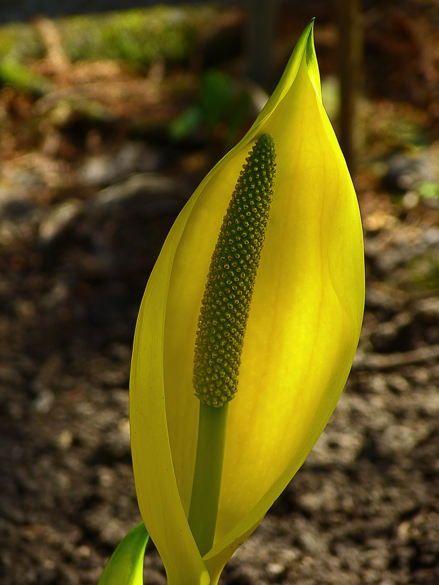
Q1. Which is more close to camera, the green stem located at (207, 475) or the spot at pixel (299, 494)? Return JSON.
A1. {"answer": "green stem located at (207, 475)"}

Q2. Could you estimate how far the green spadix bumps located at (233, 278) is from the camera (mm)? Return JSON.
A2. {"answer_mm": 292}

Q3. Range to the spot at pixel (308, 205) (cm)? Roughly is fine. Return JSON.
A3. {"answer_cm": 31}

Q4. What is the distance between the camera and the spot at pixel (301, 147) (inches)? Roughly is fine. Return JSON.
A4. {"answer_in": 12}

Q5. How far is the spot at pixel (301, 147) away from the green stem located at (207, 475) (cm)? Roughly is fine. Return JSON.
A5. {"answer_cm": 12}

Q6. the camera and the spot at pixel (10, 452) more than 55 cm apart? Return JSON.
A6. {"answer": false}

